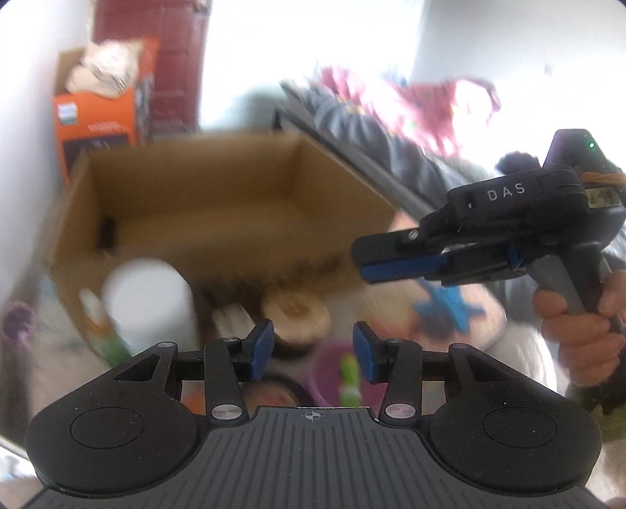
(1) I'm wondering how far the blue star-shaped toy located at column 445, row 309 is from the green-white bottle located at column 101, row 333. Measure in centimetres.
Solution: 35.3 cm
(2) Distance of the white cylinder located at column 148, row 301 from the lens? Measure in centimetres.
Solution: 13.8 cm
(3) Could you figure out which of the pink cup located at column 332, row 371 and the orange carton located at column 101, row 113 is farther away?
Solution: the orange carton
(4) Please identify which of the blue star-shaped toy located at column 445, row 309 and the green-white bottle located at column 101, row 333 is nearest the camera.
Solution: the green-white bottle
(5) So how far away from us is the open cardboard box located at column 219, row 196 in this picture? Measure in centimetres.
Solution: 37.8 cm
